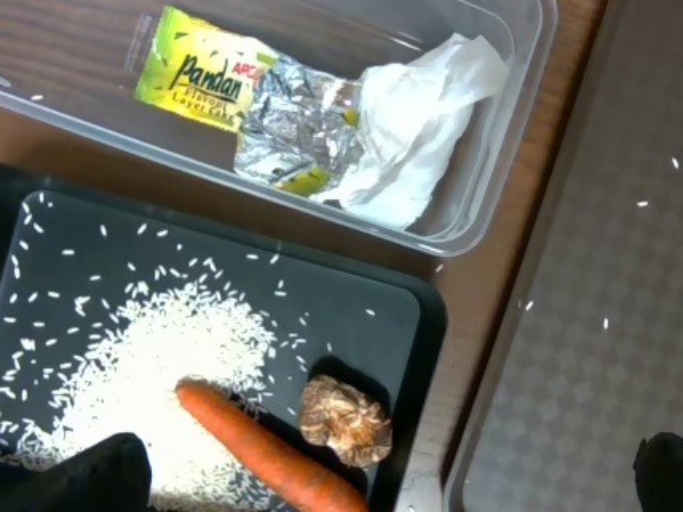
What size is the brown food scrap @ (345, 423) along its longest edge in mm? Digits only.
61
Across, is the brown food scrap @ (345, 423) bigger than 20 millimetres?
yes
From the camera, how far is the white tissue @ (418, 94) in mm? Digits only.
282
